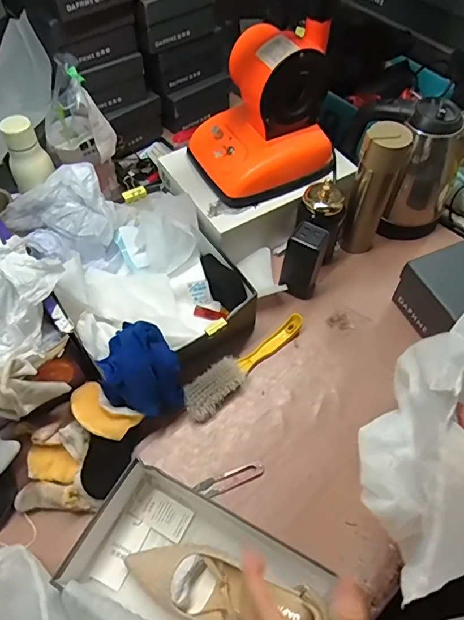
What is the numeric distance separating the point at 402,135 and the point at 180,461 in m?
0.574

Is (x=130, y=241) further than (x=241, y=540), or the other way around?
(x=130, y=241)

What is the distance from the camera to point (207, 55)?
0.968 meters

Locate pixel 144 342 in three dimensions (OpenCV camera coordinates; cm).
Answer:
(-11.7, 4.3, 60.2)

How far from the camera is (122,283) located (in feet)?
2.367

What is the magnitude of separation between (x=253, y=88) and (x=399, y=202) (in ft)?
1.186

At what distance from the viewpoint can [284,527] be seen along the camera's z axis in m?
0.589

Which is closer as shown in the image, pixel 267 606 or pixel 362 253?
pixel 267 606

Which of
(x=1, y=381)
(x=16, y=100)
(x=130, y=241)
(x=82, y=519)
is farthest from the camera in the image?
(x=16, y=100)

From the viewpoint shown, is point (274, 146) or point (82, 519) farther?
point (274, 146)

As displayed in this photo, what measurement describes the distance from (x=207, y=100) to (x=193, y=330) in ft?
1.971

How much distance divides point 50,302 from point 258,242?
0.361m

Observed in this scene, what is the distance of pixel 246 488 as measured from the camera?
61.4 cm

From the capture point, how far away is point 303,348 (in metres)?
0.745

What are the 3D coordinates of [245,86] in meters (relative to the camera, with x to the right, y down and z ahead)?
(0.021, -0.344, 0.698)

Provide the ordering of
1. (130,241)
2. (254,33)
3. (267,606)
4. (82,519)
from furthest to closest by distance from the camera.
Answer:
(130,241)
(254,33)
(82,519)
(267,606)

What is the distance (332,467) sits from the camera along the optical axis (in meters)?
0.625

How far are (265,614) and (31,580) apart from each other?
12.57 inches

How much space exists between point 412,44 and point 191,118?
47.0cm

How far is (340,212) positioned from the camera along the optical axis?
741mm

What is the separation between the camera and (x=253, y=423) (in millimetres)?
668

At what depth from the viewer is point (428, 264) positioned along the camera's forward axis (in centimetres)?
69.0

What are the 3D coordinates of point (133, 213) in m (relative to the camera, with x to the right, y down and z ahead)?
(-0.175, -0.170, 0.799)
